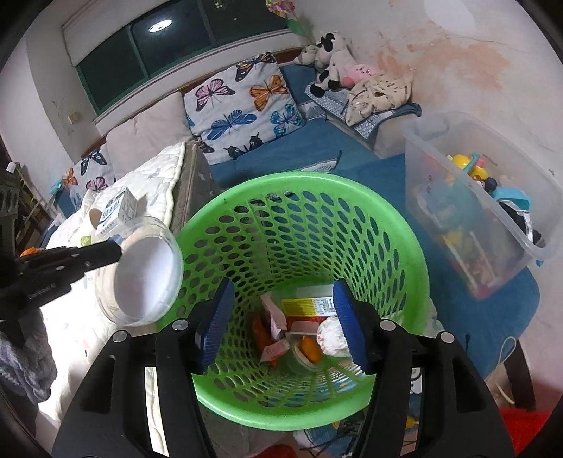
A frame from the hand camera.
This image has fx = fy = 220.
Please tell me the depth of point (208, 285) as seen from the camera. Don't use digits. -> Eleven inches.
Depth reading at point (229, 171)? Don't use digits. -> Thirty-eight inches.
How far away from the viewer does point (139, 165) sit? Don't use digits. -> Thirty-nine inches.
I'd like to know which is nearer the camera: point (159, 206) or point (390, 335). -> Point (390, 335).
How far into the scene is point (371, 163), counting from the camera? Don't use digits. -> Twenty-nine inches.
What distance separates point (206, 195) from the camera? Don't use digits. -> Sixteen inches.
